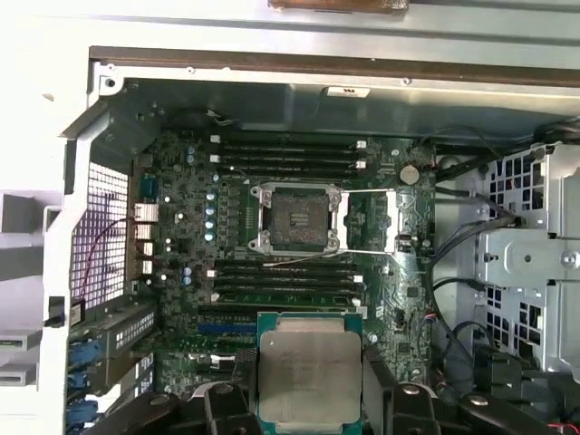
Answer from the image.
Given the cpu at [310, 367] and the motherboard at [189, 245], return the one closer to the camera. the cpu
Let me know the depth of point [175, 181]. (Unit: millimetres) around 373 mm
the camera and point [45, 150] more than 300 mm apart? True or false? true
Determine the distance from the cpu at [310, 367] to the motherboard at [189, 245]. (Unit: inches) around 9.8 in
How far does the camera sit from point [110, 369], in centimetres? around 26.4 cm
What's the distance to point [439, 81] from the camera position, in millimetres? around 230 mm
